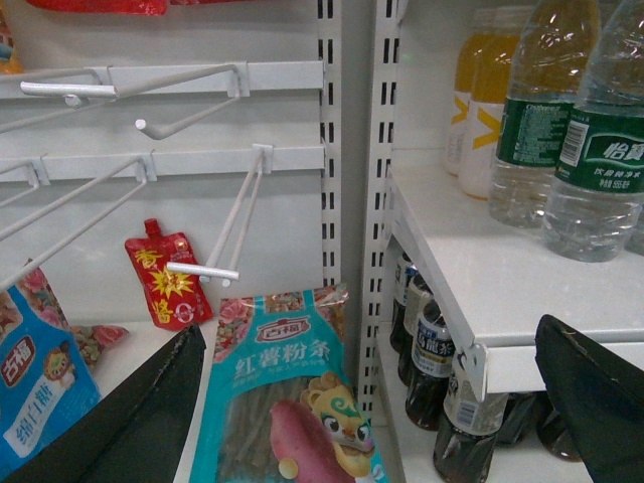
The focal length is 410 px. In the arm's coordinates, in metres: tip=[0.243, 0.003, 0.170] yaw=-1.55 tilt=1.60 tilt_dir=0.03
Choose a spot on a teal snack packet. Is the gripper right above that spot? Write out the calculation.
Teal snack packet: at (286, 401)
Where the gripper would land: below the image
Error right in the image ≈ -0.060 m
Error up in the image ≈ 0.228 m
Image right, in the arm's axes = (cos(yaw), sin(yaw)) = (cos(-1.55), sin(-1.55)) = (0.021, -1.000)
Image up, in the arm's axes = (-sin(yaw), cos(yaw)) = (1.000, 0.021)
Move = error right * image right + error up * image up = -0.060 * (0.021, -1.000) + 0.228 * (1.000, 0.021) = (0.227, 0.065) m
Target = tip + move = (0.243, 0.003) + (0.227, 0.065) = (0.470, 0.068) m
Distance to move = sqrt(0.227^2 + 0.065^2) = 0.236 m
Lined up (within 0.02 m)? 0.236 >= 0.02, so no
